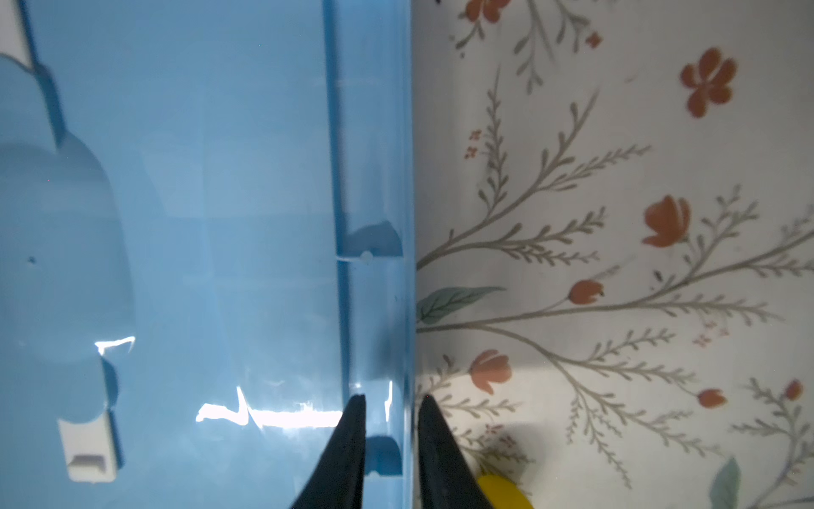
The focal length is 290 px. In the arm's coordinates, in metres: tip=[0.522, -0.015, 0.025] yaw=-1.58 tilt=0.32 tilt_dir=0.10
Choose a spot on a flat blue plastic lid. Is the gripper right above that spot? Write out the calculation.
Flat blue plastic lid: at (197, 220)
Going straight down, the gripper lands at: (389, 392)
Gap right in the picture ≈ -0.062 m
Gap up in the picture ≈ 0.058 m
Picture right, in the arm's axes = (cos(yaw), sin(yaw)) = (cos(-1.58), sin(-1.58)) = (-0.009, -1.000)
Picture up, in the arm's axes = (-sin(yaw), cos(yaw)) = (1.000, -0.009)
Move = gap right × picture right + gap up × picture up = -0.062 × (-0.009, -1.000) + 0.058 × (1.000, -0.009) = (0.059, 0.061) m
Target = tip + move = (0.522, -0.015) + (0.059, 0.061) = (0.581, 0.046) m
Distance to move = √(0.059² + 0.061²) = 0.085 m
Lined up (within 0.02 m)? 0.085 ≥ 0.02, so no
